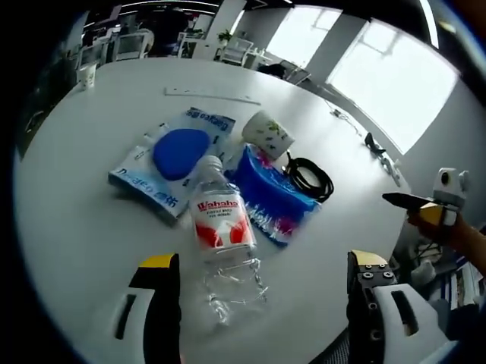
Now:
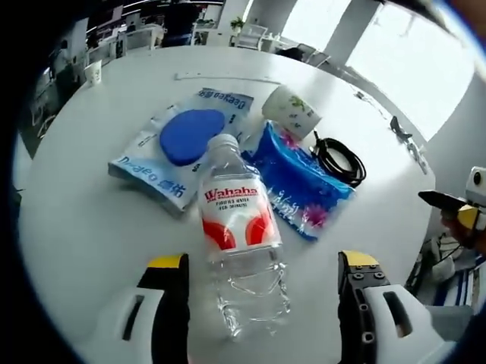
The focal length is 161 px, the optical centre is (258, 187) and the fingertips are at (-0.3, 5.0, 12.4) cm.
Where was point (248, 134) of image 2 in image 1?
[230, 155]
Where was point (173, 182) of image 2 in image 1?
[166, 194]
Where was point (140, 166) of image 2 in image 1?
[137, 178]
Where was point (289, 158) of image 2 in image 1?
[264, 177]
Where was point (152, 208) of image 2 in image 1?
[147, 215]
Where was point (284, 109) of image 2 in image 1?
[261, 133]
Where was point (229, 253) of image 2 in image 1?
[217, 250]
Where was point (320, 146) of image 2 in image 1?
[291, 166]
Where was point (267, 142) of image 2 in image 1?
[246, 163]
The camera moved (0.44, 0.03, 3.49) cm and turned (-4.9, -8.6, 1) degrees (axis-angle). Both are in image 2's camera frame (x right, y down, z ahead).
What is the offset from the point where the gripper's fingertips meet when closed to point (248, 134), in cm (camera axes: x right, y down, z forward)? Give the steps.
Match in image 1: (230, 155)
Lens distortion: small
Corrected for the turn = (230, 155) rotated by (4.9, 8.6, -1) degrees = (253, 141)
Shift in y = 141 - 134 = 7 px, too small to triangulate
Depth by eye ≈ 21.5 cm
Right of the camera ≈ -1.4 cm
Down from the camera ≈ -7.3 cm
From the fingertips = (right, down, depth) - fingertips = (-1.4, -7.3, 21.5) - (-0.3, 5.0, 12.4) = (-1.1, -12.3, 9.1) cm
If I closed now, would that point be between the fingertips? no
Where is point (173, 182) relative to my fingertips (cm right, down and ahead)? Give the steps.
Match in image 1: (166, 194)
Lens distortion: too large to triangulate
Depth by eye ≈ 14.3 cm
Right of the camera ≈ -8.4 cm
Down from the camera ≈ -0.5 cm
From the fingertips = (right, down, depth) - fingertips = (-8.4, -0.5, 14.3) - (-0.3, 5.0, 12.4) = (-8.1, -5.5, 1.9) cm
If I closed now, would that point be between the fingertips? no
